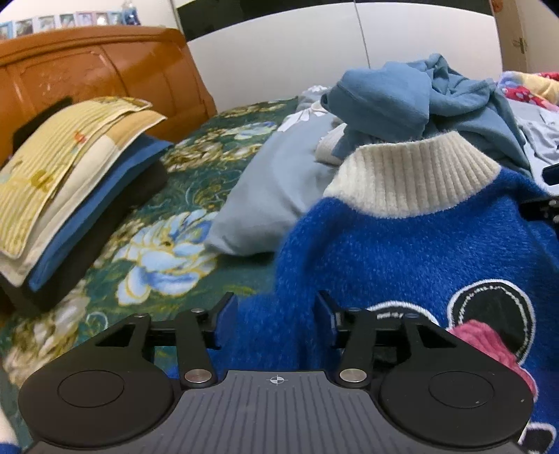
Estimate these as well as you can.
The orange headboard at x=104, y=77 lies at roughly 0.560m from the camera.
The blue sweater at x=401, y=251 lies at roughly 0.171m from the camera.
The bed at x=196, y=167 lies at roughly 0.591m from the camera.
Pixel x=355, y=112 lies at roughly 0.201m from the camera.
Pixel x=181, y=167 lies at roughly 0.620m from the camera.
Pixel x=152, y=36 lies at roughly 0.803m from the camera.
